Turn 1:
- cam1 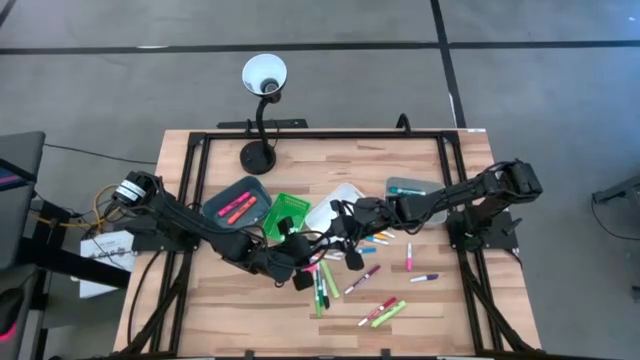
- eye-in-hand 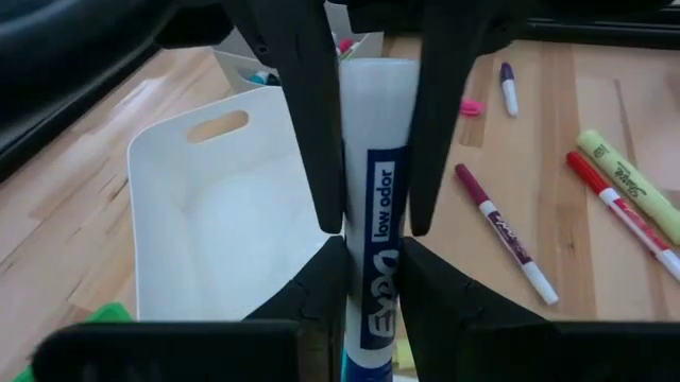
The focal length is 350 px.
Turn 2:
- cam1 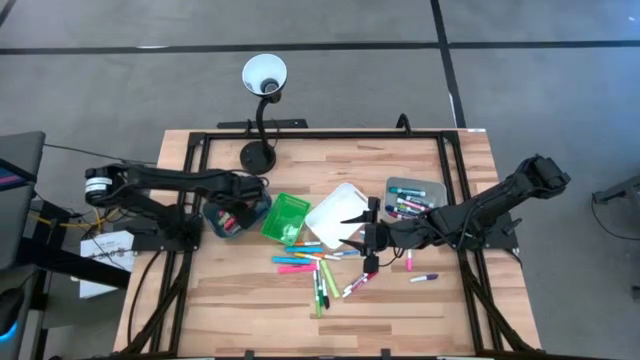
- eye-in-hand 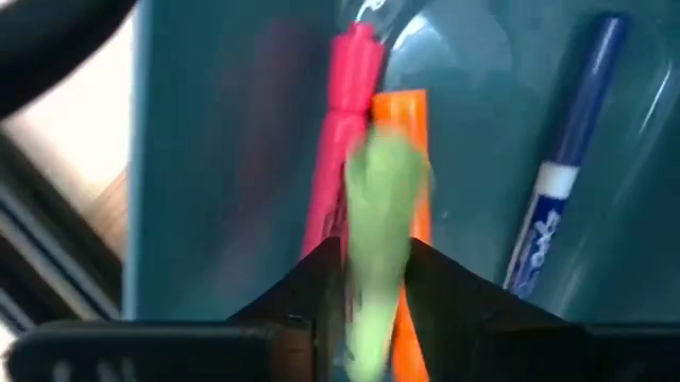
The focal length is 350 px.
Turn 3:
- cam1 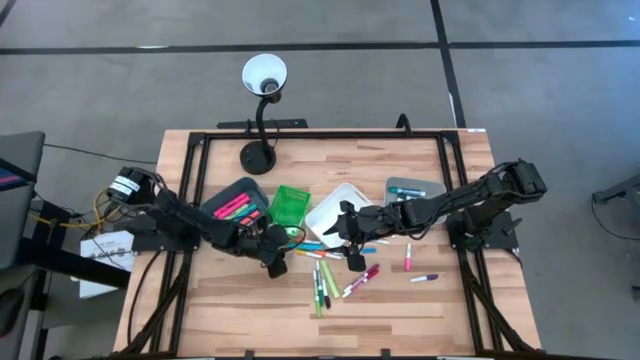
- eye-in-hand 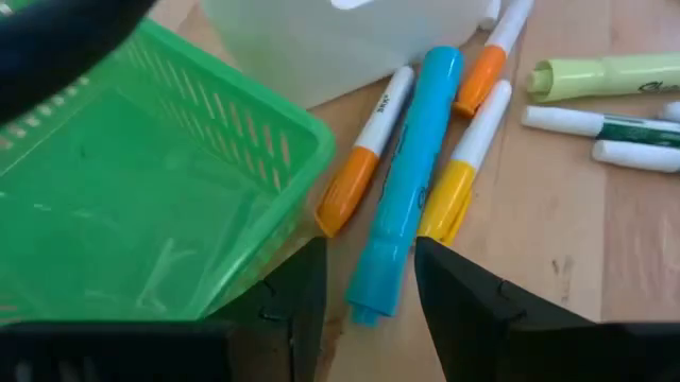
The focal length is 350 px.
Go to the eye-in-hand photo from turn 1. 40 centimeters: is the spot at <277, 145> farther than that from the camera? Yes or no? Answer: no
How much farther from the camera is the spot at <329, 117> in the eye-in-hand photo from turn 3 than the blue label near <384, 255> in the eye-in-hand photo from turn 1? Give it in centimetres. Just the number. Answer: 7.0
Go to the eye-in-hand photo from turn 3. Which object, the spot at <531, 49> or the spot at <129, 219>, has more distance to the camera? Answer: spot at <531, 49>
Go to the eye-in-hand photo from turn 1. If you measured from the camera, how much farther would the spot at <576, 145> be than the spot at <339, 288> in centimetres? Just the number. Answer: 25.9
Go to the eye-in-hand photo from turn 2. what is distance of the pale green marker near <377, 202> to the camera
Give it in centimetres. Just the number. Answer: 9.5
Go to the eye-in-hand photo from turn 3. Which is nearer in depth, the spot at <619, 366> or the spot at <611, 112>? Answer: spot at <619, 366>
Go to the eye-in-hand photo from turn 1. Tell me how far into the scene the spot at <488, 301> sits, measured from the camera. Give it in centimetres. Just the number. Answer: 6.6
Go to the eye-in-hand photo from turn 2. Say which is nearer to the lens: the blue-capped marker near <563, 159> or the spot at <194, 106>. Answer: spot at <194, 106>
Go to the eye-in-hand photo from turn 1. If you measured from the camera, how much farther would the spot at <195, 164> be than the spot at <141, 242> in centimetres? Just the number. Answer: 9.5
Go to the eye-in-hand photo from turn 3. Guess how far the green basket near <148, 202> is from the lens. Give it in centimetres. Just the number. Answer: 14.7
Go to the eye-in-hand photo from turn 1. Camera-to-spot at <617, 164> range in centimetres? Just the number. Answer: 29.3
